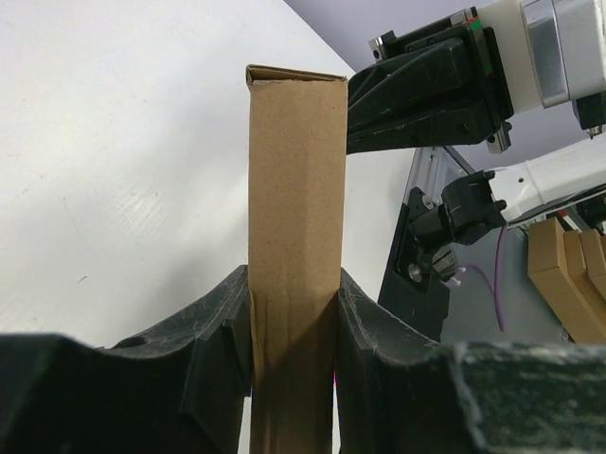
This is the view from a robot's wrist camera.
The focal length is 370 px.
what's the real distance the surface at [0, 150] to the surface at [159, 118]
0.152 meters
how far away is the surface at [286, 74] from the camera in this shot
0.105 meters
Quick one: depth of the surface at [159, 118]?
0.413 meters
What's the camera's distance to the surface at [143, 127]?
0.397 meters
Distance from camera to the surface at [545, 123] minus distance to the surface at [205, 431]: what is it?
0.663 meters
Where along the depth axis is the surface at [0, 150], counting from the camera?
0.309 meters
